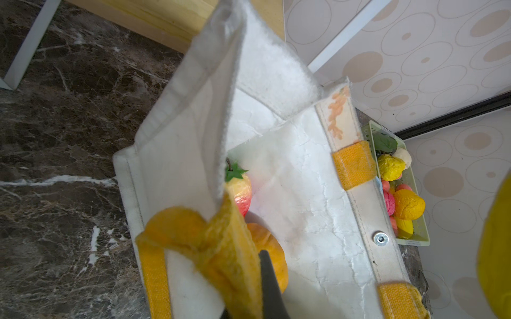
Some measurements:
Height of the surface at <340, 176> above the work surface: 7.2 inches.
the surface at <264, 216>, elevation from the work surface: 2.6 inches.
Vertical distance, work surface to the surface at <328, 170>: 7.0 inches.
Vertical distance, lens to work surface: 11.5 inches.
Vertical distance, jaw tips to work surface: 7.9 inches.
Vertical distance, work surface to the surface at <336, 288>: 5.0 inches.
